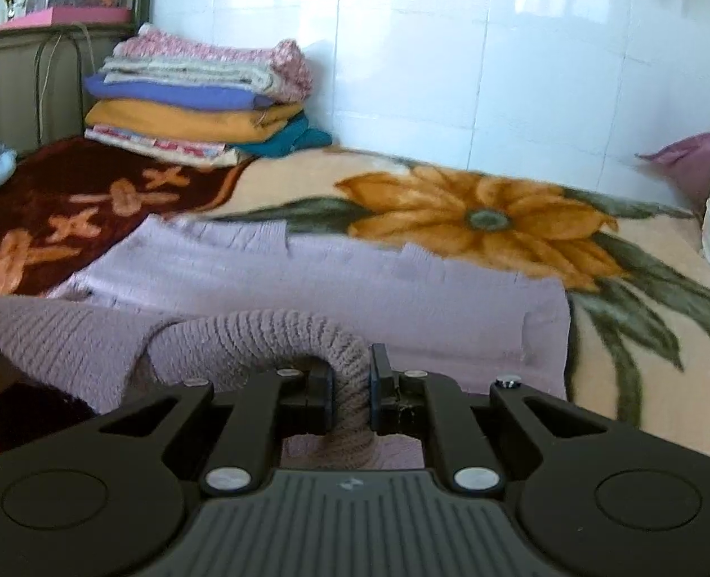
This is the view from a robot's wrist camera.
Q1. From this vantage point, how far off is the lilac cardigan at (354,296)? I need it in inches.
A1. 15.4 in

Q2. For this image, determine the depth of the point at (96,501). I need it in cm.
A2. 4.7 cm

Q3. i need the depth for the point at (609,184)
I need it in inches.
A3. 34.1 in

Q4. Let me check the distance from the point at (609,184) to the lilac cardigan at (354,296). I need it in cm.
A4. 82.0 cm

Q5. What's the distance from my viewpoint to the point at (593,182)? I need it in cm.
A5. 87.6 cm

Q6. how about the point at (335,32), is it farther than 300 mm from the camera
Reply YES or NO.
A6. YES

